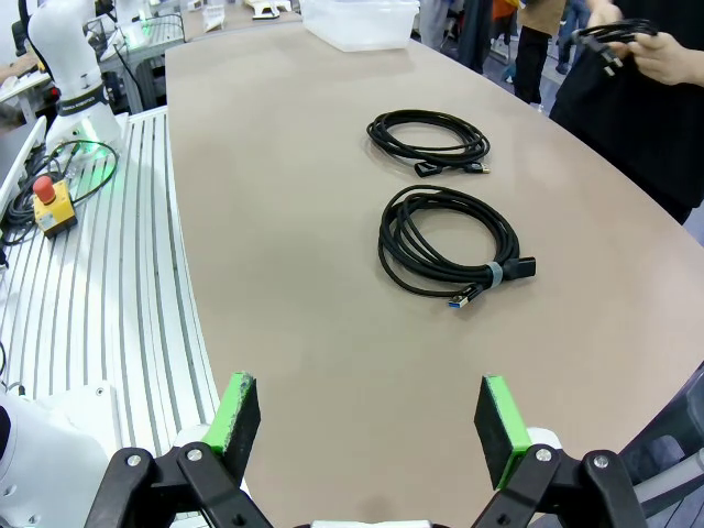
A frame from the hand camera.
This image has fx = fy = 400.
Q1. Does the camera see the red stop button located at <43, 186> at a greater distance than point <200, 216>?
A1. yes

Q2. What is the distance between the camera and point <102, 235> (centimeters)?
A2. 59.5 cm

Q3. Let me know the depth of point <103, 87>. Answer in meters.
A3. 0.733 m

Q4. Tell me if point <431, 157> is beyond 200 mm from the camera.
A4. yes

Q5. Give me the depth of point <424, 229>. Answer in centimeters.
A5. 39.0 cm

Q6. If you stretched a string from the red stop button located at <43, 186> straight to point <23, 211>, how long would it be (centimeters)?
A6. 17.2 cm

